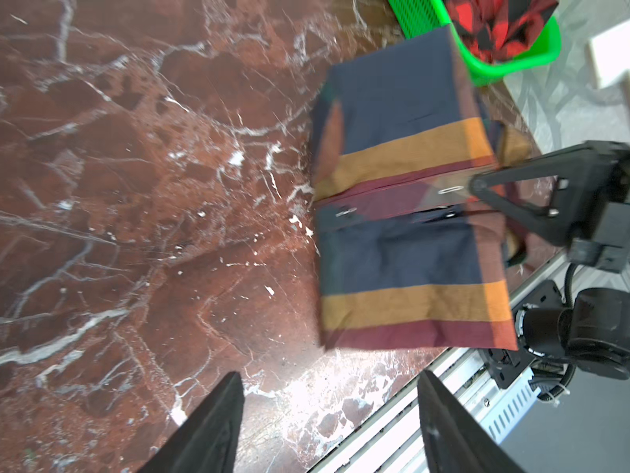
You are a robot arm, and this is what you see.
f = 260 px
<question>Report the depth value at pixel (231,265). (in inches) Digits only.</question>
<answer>12.2</answer>
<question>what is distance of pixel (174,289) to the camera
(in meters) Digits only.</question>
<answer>0.290</answer>
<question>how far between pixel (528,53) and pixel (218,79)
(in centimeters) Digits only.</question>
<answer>51.1</answer>
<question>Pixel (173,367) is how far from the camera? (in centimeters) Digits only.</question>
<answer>27.6</answer>
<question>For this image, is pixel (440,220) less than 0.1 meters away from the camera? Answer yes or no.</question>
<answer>no</answer>
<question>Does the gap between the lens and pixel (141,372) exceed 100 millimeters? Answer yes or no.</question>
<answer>yes</answer>
